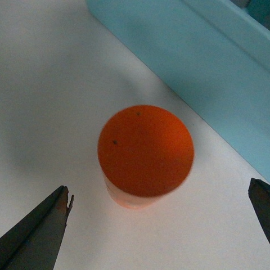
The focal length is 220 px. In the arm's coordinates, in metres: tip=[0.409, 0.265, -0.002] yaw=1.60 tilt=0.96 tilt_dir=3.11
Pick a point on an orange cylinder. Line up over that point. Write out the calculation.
Orange cylinder: pixel (146, 150)
Where the gripper would land: (149, 187)
Gap right in the picture ≈ -0.002 m
Gap up in the picture ≈ 0.016 m
Picture right, in the arm's axes = (cos(yaw), sin(yaw)) = (cos(1.60), sin(1.60)) = (-0.029, 1.000)
Picture up, in the arm's axes = (-sin(yaw), cos(yaw)) = (-1.000, -0.029)
Move = gap right × picture right + gap up × picture up = -0.002 × (-0.029, 1.000) + 0.016 × (-1.000, -0.029) = (-0.016, -0.002) m
Goal = tip + move = (0.409, 0.265) + (-0.016, -0.002) = (0.393, 0.263) m
Distance to move = √((-0.016)² + (-0.002)²) = 0.016 m
Already lined up (within 0.02 m)? 0.016 < 0.02, so yes
